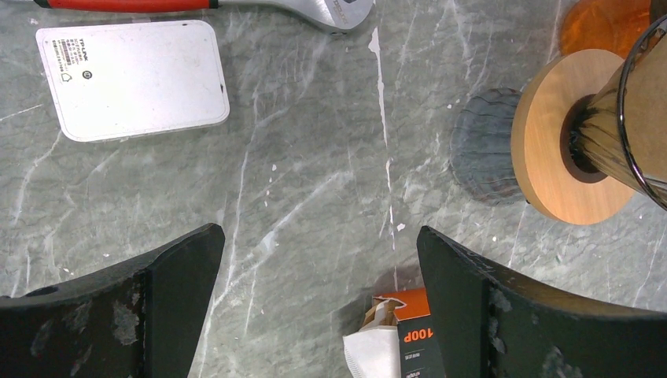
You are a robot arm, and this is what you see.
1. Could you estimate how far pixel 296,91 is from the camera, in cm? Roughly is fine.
Approximately 27 cm.
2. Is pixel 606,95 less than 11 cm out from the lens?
No
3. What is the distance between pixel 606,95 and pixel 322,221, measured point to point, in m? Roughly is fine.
I'd say 0.21 m.
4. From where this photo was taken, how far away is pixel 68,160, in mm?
Roughly 232 mm.
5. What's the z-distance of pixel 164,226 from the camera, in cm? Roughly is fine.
Maybe 25 cm.
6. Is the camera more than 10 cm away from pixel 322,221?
Yes
